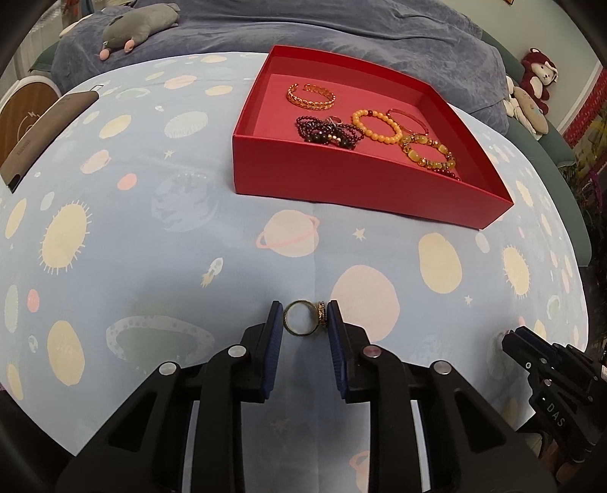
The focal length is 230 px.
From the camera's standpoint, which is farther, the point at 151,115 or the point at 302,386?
the point at 151,115

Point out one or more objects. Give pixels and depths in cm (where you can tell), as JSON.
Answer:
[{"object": "grey plush", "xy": [137, 27]}, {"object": "brown phone case", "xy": [45, 132]}, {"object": "red box", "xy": [341, 189], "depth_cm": 15.1}]

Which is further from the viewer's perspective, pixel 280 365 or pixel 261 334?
pixel 280 365

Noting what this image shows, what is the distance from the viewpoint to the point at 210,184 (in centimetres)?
15.9

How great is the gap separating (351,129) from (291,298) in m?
0.161

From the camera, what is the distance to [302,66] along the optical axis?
255 mm

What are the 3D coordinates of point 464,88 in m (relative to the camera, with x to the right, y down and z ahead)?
(0.751, -0.740, 0.700)

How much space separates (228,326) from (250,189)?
89mm

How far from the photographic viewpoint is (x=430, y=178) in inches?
5.34

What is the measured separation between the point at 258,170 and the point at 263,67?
12.9 centimetres

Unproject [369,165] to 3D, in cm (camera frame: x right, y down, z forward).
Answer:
(3.9, -4.9, 13.1)

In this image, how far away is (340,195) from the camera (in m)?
0.158

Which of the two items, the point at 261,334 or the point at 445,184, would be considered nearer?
the point at 261,334

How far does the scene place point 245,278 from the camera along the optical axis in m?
0.134

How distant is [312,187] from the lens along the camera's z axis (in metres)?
0.150

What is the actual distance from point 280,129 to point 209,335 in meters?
0.182

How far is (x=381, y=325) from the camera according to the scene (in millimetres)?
133

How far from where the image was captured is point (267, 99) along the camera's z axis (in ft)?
0.734
